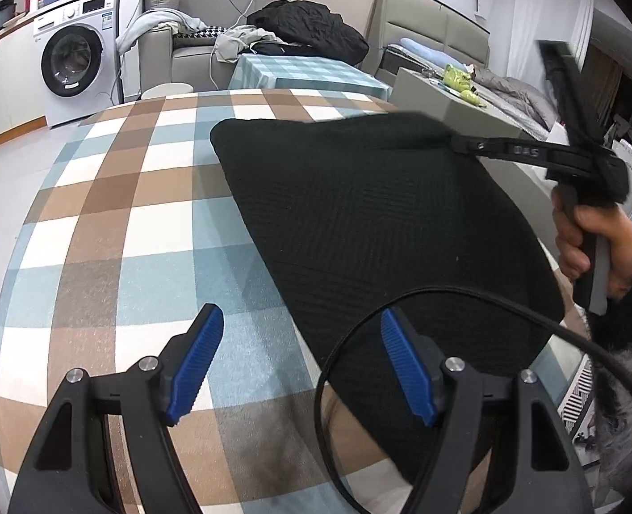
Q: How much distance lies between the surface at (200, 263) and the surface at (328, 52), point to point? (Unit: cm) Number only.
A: 196.1
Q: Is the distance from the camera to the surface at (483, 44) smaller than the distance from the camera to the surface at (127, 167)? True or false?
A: False.
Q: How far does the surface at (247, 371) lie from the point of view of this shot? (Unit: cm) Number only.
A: 17.8
